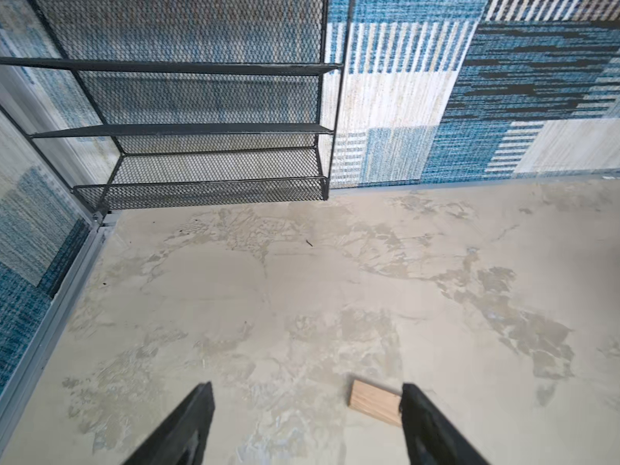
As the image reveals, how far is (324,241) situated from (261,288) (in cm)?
12.4

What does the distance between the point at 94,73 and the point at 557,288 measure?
27.95 inches

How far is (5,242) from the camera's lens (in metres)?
0.34

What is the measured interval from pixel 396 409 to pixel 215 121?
0.44 m

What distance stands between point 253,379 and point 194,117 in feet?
1.18

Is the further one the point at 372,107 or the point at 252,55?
the point at 372,107

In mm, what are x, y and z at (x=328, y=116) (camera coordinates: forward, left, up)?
(437, -31, 184)

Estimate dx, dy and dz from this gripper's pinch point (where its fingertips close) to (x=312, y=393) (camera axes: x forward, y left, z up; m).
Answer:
(0.203, -0.005, -0.121)

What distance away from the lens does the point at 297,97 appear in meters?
0.39

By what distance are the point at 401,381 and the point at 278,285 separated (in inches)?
7.49

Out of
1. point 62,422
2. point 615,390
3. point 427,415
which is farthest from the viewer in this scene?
point 615,390

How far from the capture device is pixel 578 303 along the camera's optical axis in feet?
1.23

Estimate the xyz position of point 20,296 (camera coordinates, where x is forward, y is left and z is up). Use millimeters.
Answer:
(357, 402, -83)

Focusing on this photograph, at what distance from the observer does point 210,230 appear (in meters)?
0.44

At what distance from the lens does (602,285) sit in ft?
1.29

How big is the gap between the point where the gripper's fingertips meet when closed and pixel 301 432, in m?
0.23

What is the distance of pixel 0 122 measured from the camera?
1.097ft

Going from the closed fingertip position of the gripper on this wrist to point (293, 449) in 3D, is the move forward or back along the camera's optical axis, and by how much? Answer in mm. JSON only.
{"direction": "forward", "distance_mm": 173}

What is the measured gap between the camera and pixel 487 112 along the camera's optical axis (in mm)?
461

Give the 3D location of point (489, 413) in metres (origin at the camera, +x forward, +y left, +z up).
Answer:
(0.291, -0.196, -0.184)

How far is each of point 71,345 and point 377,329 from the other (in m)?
0.38

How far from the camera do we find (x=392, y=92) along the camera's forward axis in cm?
41.8

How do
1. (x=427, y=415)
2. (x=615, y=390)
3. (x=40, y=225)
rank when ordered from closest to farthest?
1. (x=427, y=415)
2. (x=615, y=390)
3. (x=40, y=225)

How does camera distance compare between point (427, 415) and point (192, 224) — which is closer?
point (427, 415)

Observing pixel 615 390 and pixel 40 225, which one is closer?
pixel 615 390

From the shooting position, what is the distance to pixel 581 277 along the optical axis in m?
0.40

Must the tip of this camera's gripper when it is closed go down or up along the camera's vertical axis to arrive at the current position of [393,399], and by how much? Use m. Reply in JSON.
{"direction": "down", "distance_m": 0.118}
